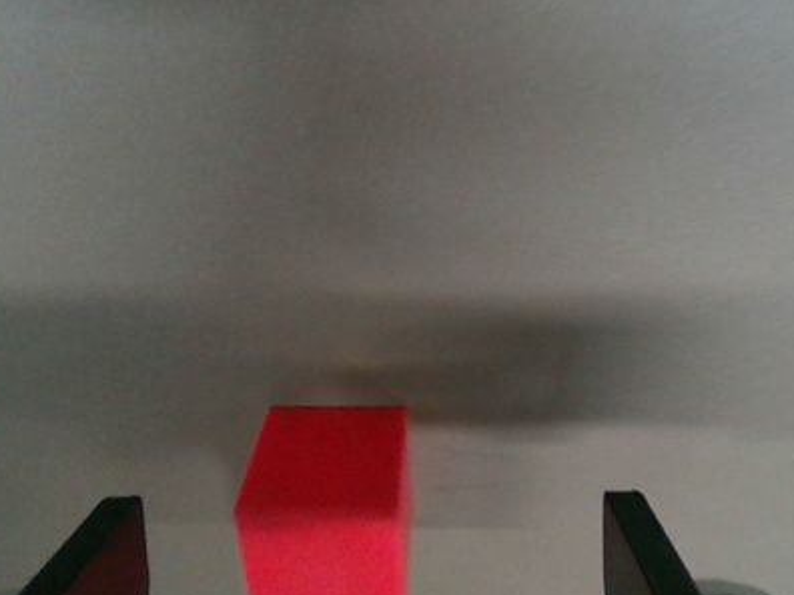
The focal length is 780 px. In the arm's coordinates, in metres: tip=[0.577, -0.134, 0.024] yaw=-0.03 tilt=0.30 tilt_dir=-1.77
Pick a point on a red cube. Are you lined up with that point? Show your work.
Red cube: at (327, 545)
Spot straight below the gripper: (377, 501)
Error right in the picture ≈ -0.010 m
Error up in the picture ≈ -0.008 m
Picture right, in the arm's axes = (cos(yaw), sin(yaw)) = (cos(-0.03), sin(-0.03)) = (1.000, -0.030)
Picture up, in the arm's axes = (-sin(yaw), cos(yaw)) = (0.030, 1.000)
Move = error right × picture right + error up × picture up = -0.010 × (1.000, -0.030) + (-0.008) × (0.030, 1.000) = (-0.010, -0.008) m
New position = tip + move = (0.577, -0.134) + (-0.010, -0.008) = (0.567, -0.142) m
Distance to move = √((-0.010)² + (-0.008)²) = 0.013 m
Lined up (within 0.02 m)? 0.013 < 0.02, so yes
